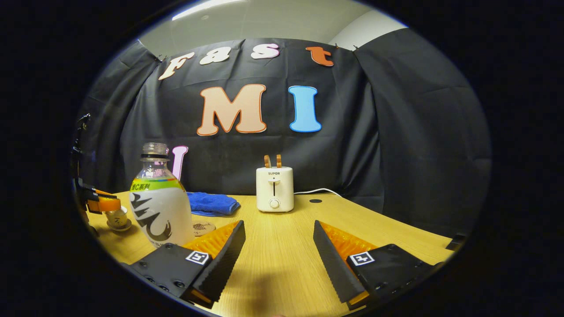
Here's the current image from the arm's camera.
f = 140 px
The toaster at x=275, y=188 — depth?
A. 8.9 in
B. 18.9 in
B.
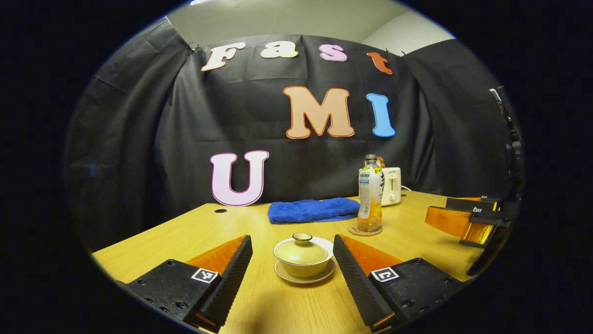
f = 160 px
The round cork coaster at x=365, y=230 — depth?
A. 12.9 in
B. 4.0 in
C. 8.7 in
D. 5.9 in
A.
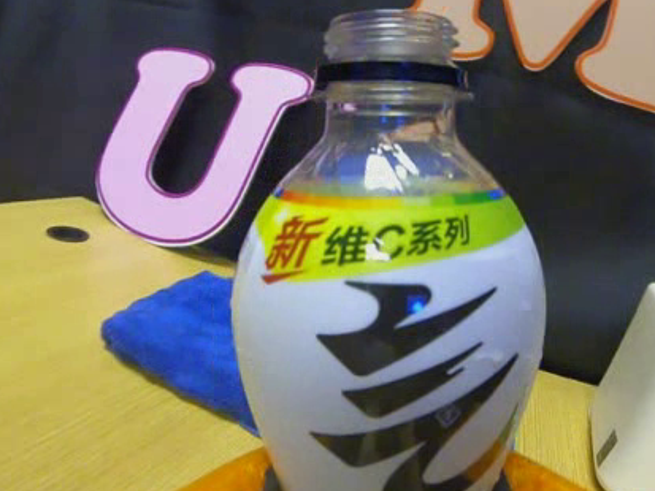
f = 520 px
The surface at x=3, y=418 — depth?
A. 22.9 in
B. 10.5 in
B.
